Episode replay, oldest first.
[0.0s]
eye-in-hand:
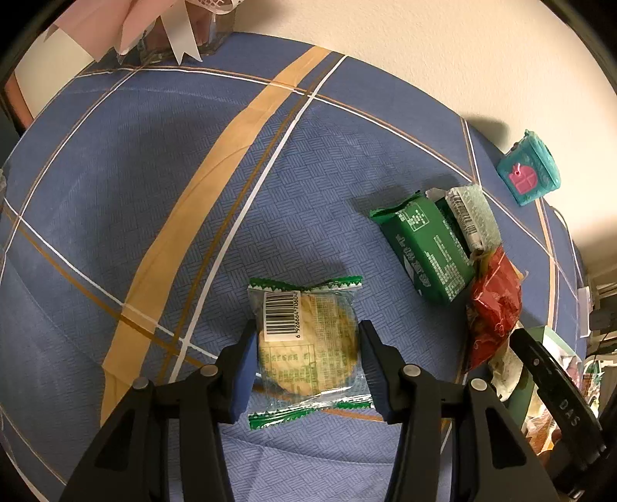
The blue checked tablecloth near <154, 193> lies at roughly 13 cm from the camera.
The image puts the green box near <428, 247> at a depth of 13 cm.
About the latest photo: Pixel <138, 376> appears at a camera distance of 10 cm.
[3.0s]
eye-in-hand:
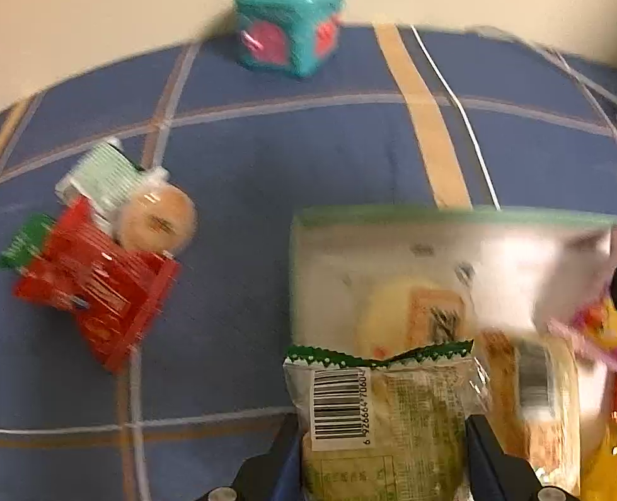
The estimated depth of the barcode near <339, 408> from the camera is 10 cm.
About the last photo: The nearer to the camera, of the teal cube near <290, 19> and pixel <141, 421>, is pixel <141, 421>.
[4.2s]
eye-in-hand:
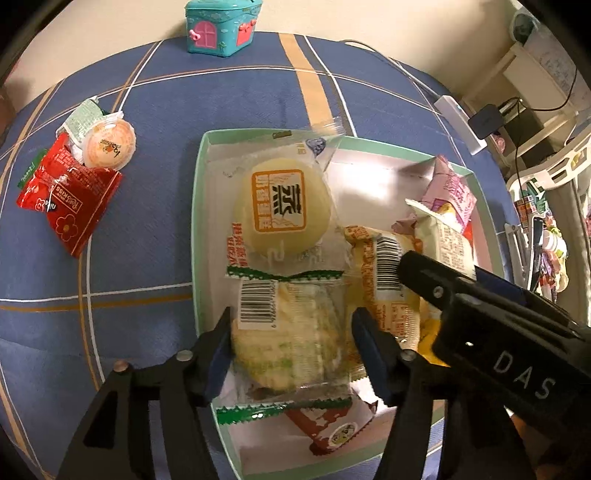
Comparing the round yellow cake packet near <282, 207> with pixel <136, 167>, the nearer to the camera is the round yellow cake packet near <282, 207>.
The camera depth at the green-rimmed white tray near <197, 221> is 11 cm.
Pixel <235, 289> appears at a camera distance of 11 cm.
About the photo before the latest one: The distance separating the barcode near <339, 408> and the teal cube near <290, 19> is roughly 29 cm.
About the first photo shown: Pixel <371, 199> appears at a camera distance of 16 cm.
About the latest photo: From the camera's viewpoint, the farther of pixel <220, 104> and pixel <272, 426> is pixel <220, 104>.
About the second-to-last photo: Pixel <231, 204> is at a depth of 25 cm.
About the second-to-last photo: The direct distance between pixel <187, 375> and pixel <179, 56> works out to 32 cm.
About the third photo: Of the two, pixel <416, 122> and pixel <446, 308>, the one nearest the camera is pixel <446, 308>.
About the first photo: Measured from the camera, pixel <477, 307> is 12 cm away.
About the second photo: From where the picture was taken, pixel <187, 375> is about 19 cm away.
